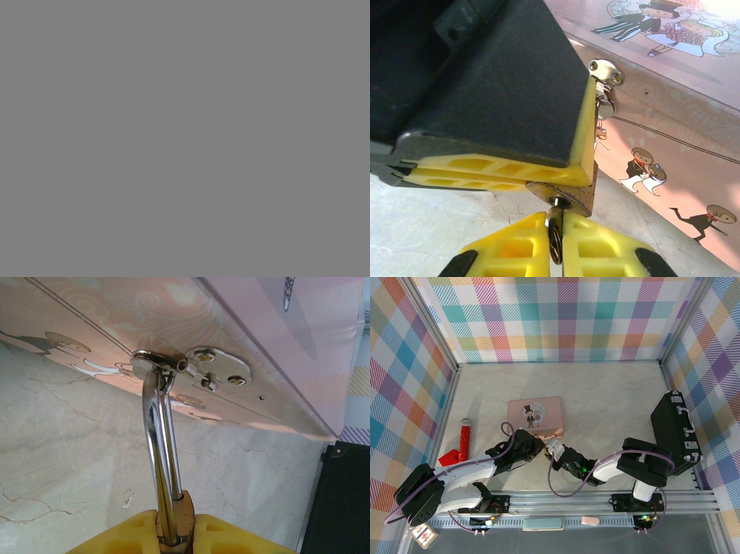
1. I want to know the distance between the gripper fingertips and the hasp @ x=215, y=363. (Unit: cm) Just the number.
5.9
2. Euclidean distance, fingertips → the padlock @ x=181, y=513? (Unit: cm) Just the number.
1.8
